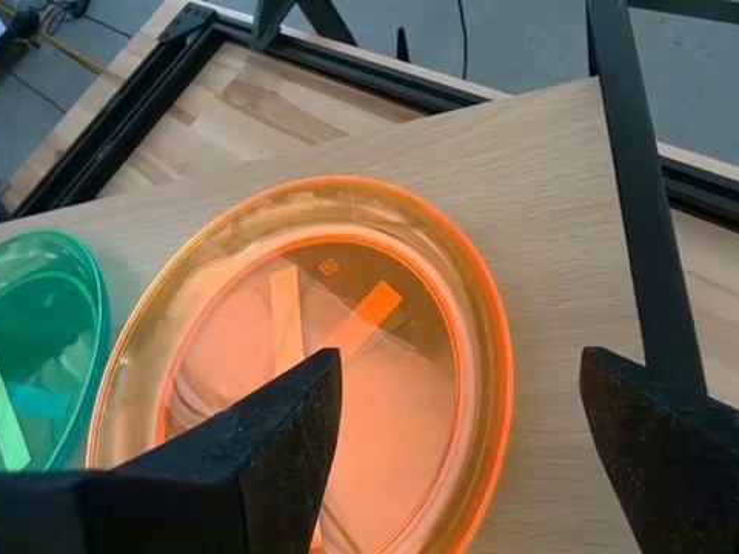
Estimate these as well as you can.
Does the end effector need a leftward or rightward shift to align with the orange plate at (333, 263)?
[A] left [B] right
A
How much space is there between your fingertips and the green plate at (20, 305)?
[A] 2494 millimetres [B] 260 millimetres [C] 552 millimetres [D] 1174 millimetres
B
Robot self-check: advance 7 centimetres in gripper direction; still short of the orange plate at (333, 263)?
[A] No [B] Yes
B
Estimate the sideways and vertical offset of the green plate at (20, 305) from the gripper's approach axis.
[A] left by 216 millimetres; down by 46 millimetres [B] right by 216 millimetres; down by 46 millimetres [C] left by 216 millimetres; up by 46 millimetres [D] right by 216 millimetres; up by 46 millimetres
A
